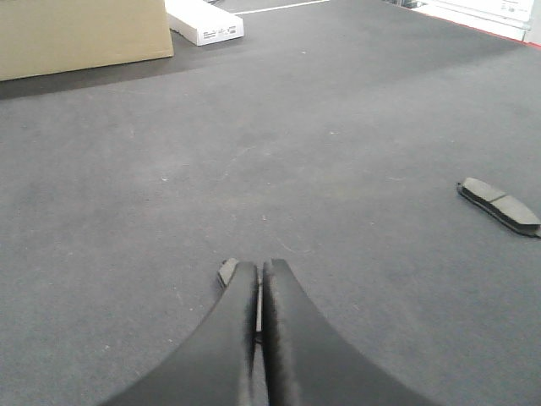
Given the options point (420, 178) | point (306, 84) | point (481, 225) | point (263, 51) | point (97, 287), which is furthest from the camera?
point (263, 51)

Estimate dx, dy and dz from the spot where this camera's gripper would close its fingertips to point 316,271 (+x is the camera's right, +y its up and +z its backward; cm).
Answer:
(5.8, -6.1, -31.0)

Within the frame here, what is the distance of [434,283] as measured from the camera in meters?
0.41

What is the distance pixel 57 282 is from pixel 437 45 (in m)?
0.95

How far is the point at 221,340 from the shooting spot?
0.08 meters

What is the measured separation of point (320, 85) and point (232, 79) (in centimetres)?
19.2

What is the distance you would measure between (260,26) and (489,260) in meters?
0.99

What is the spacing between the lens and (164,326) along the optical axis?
38.7 centimetres

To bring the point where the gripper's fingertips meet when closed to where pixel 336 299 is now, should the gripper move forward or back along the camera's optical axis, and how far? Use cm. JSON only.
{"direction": "forward", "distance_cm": 28.0}

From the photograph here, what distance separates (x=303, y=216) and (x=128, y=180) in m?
0.26

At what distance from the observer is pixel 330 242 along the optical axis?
0.47 metres

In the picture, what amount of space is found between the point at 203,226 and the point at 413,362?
0.27 metres

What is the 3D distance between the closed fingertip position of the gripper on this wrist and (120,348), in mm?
300

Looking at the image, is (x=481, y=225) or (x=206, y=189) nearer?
(x=481, y=225)

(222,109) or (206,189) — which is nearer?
(206,189)

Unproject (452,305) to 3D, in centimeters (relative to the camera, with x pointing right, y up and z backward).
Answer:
(17.8, -11.3, -38.9)

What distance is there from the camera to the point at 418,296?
40.0cm

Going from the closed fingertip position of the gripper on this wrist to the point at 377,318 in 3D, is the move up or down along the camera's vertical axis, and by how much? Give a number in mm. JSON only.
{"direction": "down", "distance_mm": 92}

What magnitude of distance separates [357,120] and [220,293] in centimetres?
41.5

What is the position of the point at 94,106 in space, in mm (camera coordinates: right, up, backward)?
(-323, 152, -816)

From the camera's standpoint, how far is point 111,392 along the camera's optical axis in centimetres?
33.7

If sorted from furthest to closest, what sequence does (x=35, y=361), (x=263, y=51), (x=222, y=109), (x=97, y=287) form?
(x=263, y=51)
(x=222, y=109)
(x=97, y=287)
(x=35, y=361)

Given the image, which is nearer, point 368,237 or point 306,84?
point 368,237

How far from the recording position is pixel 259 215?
51.1 cm

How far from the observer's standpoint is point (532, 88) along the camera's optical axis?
77.0cm

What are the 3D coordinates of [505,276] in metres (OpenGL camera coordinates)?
(0.243, -0.091, -0.414)

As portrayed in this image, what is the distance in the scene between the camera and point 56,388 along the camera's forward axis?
34.2 centimetres
